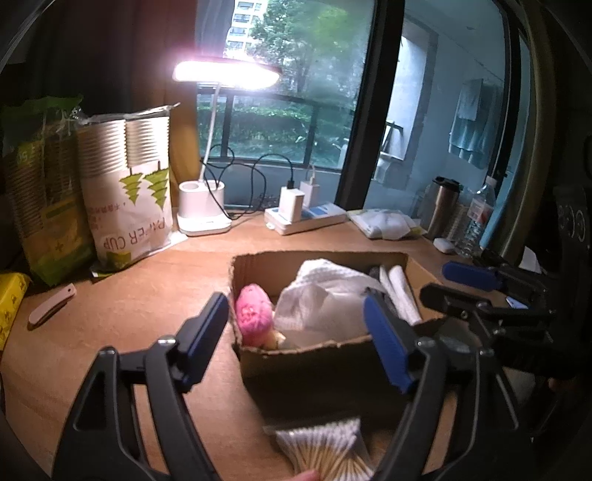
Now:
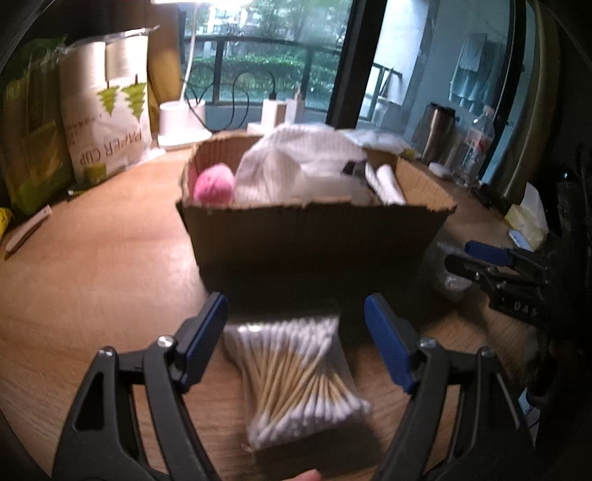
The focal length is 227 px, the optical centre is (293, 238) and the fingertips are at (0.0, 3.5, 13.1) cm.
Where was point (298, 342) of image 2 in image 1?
[332, 440]
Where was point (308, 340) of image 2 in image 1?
[340, 438]
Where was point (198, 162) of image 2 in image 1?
[234, 284]
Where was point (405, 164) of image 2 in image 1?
[414, 263]
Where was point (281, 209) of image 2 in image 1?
[320, 349]
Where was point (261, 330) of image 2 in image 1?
[305, 433]
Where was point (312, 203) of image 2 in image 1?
[345, 344]
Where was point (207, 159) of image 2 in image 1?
[240, 274]
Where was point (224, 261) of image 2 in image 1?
[265, 373]
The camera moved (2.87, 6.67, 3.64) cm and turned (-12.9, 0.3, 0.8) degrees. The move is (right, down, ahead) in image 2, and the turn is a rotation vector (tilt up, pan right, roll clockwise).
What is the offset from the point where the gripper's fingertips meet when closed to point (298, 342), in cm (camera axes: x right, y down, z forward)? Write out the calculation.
Match in image 1: (332, 440)
Lens distortion: too large to triangulate
Estimated depth ≈ 11.6 cm
Right of the camera ≈ 0.2 cm
Down from the camera ≈ 5.7 cm
From the fingertips = (right, down, depth) - fingertips = (0.2, 5.7, 11.6) - (0.0, 3.5, 13.1) = (0.2, 2.2, -1.5) cm
Between the fingers? maybe
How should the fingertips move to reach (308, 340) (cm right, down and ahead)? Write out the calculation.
Match in image 1: (340, 438)
Lens distortion: too large to triangulate
Estimated depth ≈ 11.7 cm
Right of the camera ≈ 0.8 cm
Down from the camera ≈ 5.7 cm
From the fingertips = (right, down, depth) - fingertips = (0.8, 5.7, 11.7) - (0.0, 3.5, 13.1) = (0.8, 2.2, -1.4) cm
Between the fingers? maybe
